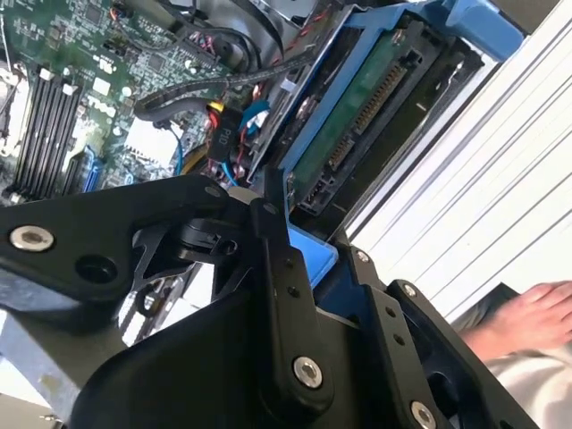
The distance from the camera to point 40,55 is 0.31 m.
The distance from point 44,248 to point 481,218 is 0.42 m.
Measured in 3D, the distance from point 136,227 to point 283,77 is 0.19 m.
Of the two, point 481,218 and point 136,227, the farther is point 481,218.
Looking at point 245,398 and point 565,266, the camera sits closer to point 245,398.
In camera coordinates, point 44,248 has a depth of 0.07 m.
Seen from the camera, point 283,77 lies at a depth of 0.24 m.
